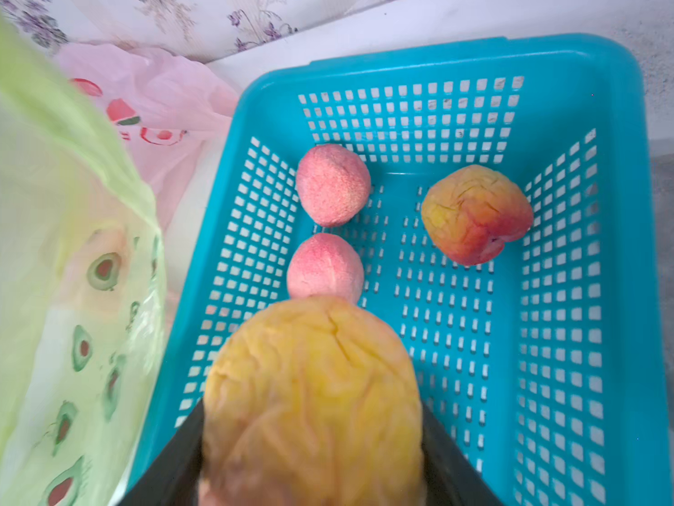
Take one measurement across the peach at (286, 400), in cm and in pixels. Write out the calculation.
Physical span ≈ 5.5 cm
Edge pixels: (203, 400), (420, 400)
Apparent span = 420 - 203 = 217 px
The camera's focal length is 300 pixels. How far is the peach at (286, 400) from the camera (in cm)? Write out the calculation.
Distance from the camera = focal length * physical span / apparent span = 300 * 5.5 / 217 = 7.6 cm
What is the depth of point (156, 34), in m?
0.48
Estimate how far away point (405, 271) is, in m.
0.28
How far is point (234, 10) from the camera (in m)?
0.45
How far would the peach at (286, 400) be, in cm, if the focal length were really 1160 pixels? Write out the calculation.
Distance from the camera = focal length * physical span / apparent span = 1160 * 5.5 / 217 = 29.4 cm
